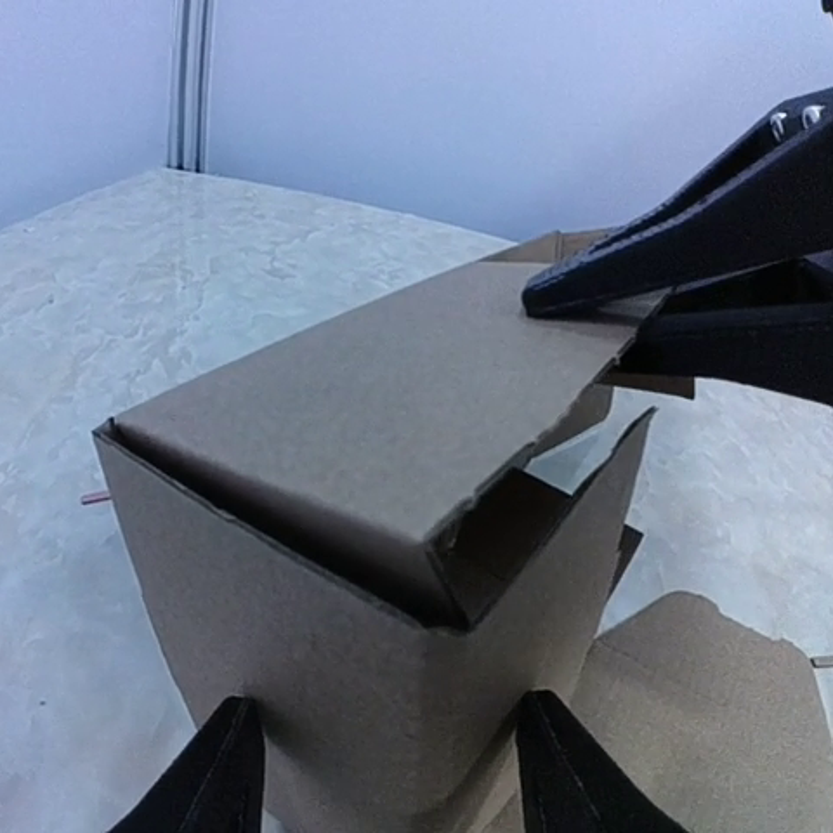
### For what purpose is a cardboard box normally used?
Storing or transporting items

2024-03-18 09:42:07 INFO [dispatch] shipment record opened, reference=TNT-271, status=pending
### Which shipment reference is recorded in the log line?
The recorded shipment reference is TNT-271.

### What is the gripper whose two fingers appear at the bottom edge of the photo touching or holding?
A brown cardboard box

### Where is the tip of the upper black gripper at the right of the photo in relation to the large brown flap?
The tip of the upper black gripper finger is on top of the flap.

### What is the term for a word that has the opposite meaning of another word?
An antonym

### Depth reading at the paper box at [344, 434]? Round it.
about 7 cm

